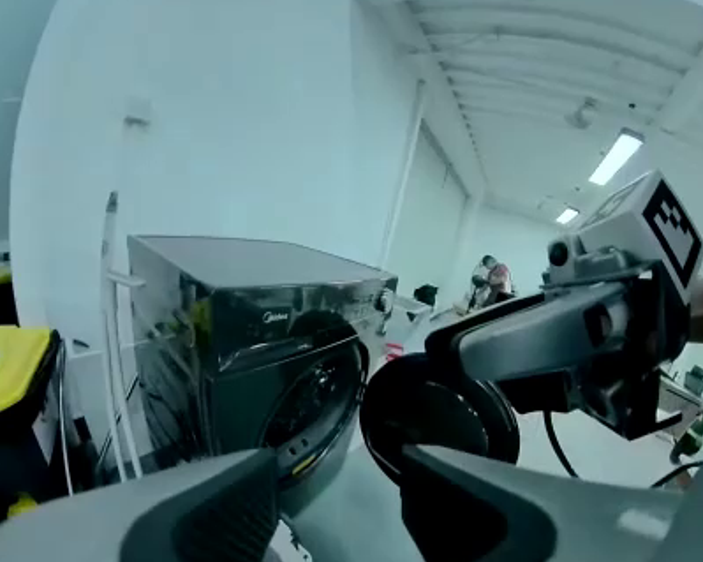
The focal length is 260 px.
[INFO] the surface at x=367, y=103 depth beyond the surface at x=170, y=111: 0.84 m.
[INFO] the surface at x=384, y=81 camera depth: 1.65 m.
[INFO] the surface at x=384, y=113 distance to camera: 1.77 m.
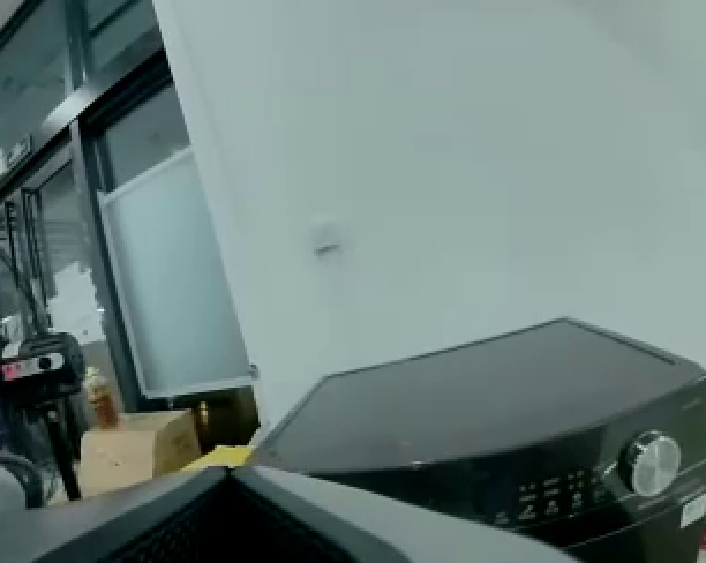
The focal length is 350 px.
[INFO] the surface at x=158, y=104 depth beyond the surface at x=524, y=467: 1.34 m.
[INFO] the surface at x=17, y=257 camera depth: 1.75 m.
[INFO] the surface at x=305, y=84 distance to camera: 1.13 m.
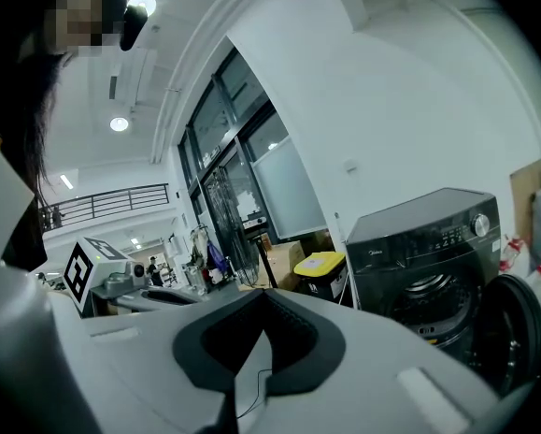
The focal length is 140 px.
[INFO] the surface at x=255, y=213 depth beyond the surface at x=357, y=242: 0.45 m.
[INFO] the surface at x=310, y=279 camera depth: 1.09 m.
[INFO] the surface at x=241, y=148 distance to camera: 2.12 m.
